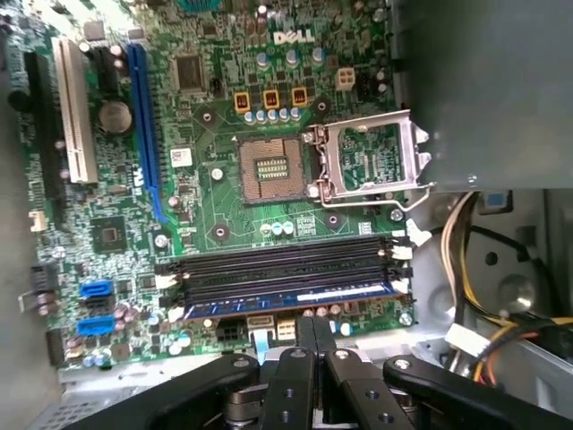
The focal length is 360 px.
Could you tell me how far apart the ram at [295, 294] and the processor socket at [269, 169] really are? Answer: 8.2 cm
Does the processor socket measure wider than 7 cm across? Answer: no
